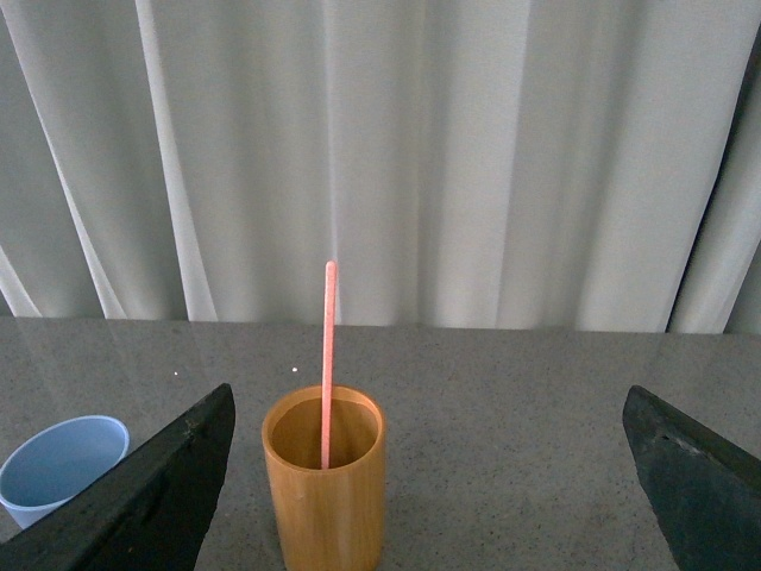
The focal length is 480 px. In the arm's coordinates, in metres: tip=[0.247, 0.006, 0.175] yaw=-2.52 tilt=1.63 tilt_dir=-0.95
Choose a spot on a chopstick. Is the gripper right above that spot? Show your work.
Chopstick: pixel (327, 357)
Where the gripper would land: below the image
Gap right in the image ≈ -0.049 m
Gap up in the image ≈ 0.199 m
Image right, in the arm's axes = (cos(yaw), sin(yaw)) = (cos(-2.52), sin(-2.52)) = (-0.813, -0.582)
Image up, in the arm's axes = (-sin(yaw), cos(yaw)) = (0.582, -0.813)
Move = gap right · image right + gap up · image up = -0.049 · (-0.813, -0.582) + 0.199 · (0.582, -0.813) = (0.156, -0.133) m
Goal = tip + move = (0.247, 0.006) + (0.156, -0.133) = (0.403, -0.127) m
Distance to move = √(0.156² + (-0.133)²) = 0.205 m
Lined up (within 0.02 m)? 0.205 ≥ 0.02, so no
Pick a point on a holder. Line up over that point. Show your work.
Holder: pixel (322, 485)
Where the gripper would land: below the image
Gap right in the image ≈ -0.047 m
Gap up in the image ≈ 0.122 m
Image right, in the arm's axes = (cos(yaw), sin(yaw)) = (cos(-2.52), sin(-2.52)) = (-0.813, -0.582)
Image up, in the arm's axes = (-sin(yaw), cos(yaw)) = (0.582, -0.813)
Move = gap right · image right + gap up · image up = -0.047 · (-0.813, -0.582) + 0.122 · (0.582, -0.813) = (0.109, -0.072) m
Goal = tip + move = (0.247, 0.006) + (0.109, -0.072) = (0.356, -0.066) m
Distance to move = √(0.109² + (-0.072)²) = 0.131 m
Lined up already (within 0.02 m)? 0.131 ≥ 0.02, so no
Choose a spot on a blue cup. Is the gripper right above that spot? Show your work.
Blue cup: pixel (61, 466)
Where the gripper would land: below the image
Gap right in the image ≈ -0.253 m
Gap up in the image ≈ 0.175 m
Image right, in the arm's axes = (cos(yaw), sin(yaw)) = (cos(-2.52), sin(-2.52)) = (-0.813, -0.582)
Image up, in the arm's axes = (-sin(yaw), cos(yaw)) = (0.582, -0.813)
Move = gap right · image right + gap up · image up = -0.253 · (-0.813, -0.582) + 0.175 · (0.582, -0.813) = (0.308, 0.005) m
Goal = tip + move = (0.247, 0.006) + (0.308, 0.005) = (0.555, 0.011) m
Distance to move = √(0.308² + 0.005²) = 0.308 m
Lined up (within 0.02 m)? 0.308 ≥ 0.02, so no
